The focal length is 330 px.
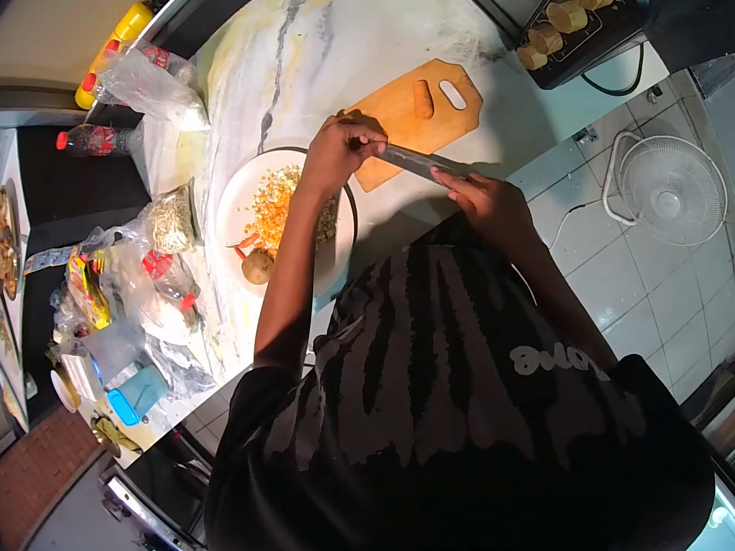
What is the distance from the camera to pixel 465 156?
46.7 centimetres

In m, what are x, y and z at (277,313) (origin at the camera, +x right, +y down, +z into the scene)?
(-0.118, 0.049, 0.412)

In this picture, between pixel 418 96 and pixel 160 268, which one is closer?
pixel 418 96

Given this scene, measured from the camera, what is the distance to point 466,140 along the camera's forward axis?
46.0 cm

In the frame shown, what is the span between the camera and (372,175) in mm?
487

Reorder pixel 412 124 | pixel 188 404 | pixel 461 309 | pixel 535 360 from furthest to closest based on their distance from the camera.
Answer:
1. pixel 188 404
2. pixel 412 124
3. pixel 461 309
4. pixel 535 360

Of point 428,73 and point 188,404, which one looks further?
point 188,404

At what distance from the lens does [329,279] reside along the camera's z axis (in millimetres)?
536

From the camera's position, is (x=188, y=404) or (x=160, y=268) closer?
(x=160, y=268)

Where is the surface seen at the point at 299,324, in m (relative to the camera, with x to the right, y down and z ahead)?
(-0.093, 0.066, 0.433)

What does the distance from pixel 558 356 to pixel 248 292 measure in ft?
1.726

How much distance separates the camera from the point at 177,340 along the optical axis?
63.5cm

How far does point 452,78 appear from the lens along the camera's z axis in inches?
16.80

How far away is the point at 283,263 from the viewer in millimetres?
416

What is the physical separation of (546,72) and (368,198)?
342 millimetres

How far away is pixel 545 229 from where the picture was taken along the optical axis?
51.59 inches

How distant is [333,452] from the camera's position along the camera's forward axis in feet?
0.587

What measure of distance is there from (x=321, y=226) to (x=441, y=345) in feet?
1.068

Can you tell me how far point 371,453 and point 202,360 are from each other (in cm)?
62.3

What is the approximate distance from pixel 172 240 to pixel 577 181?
4.990 ft

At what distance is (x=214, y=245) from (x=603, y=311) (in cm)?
173.2

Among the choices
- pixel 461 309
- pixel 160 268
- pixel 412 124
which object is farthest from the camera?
pixel 160 268

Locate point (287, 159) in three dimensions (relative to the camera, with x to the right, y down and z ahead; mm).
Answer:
(-136, -189, 503)
